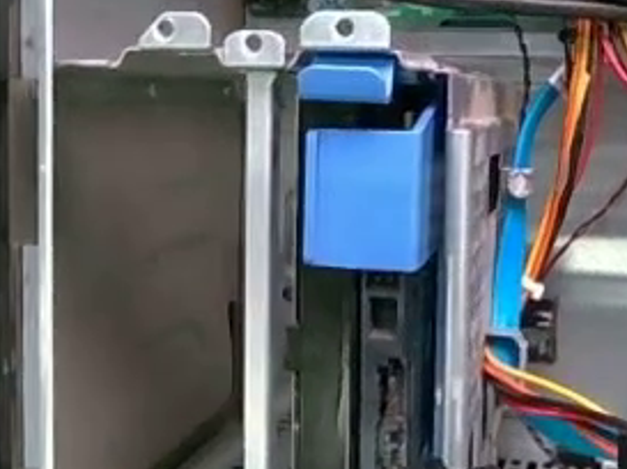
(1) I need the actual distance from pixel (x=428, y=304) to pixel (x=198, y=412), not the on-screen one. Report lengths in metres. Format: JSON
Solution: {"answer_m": 0.136}
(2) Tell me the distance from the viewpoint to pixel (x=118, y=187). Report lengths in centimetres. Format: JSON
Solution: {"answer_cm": 25.2}
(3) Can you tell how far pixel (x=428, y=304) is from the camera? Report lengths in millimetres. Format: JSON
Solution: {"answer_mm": 182}
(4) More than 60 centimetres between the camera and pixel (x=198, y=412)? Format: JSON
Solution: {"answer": false}
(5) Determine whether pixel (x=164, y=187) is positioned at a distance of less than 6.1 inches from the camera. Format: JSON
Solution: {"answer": false}
